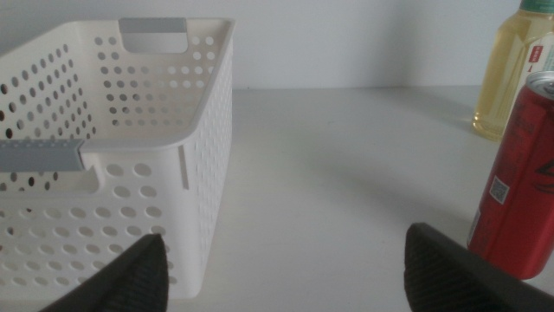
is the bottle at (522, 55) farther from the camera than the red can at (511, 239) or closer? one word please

farther

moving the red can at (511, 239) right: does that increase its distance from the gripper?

yes

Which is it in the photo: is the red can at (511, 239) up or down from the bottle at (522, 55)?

down

